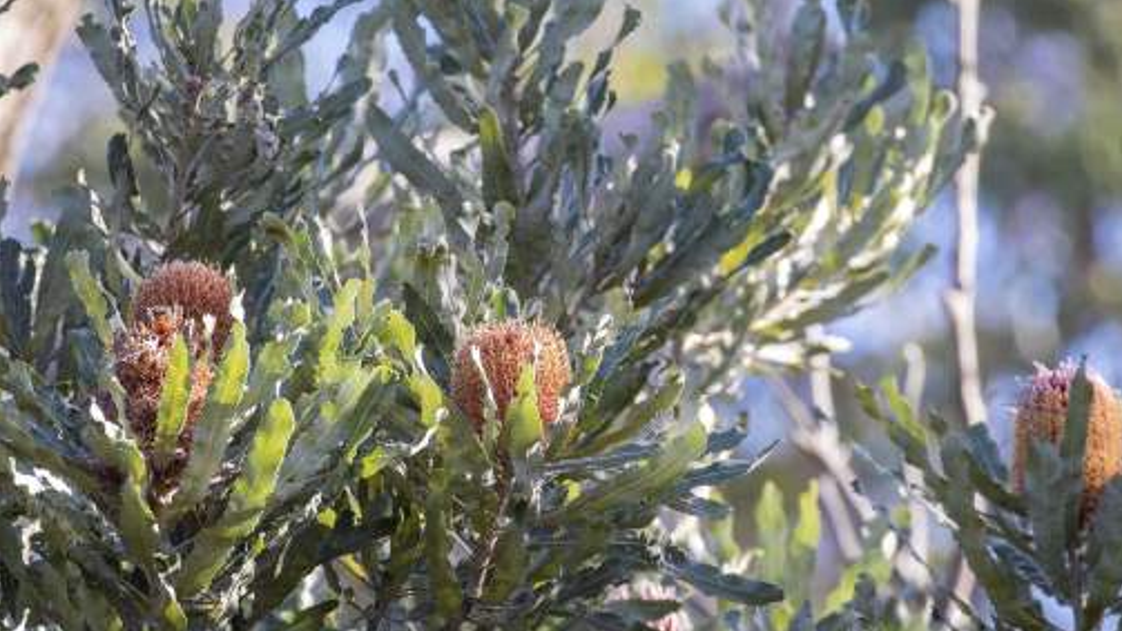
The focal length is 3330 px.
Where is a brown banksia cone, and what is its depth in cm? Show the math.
Position in the image: (1056, 420)
Edges: (1036, 375), (1111, 480)
Apparent span = sqrt((1111 - 1036)^2 + (480 - 375)^2) = 129 px
Physical span ≈ 7.3 cm
Depth = focal length * physical span / apparent span = 3330 * 7.3 / 129 = 188.4 cm
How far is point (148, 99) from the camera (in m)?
1.893
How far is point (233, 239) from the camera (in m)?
1.925
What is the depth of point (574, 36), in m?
1.945
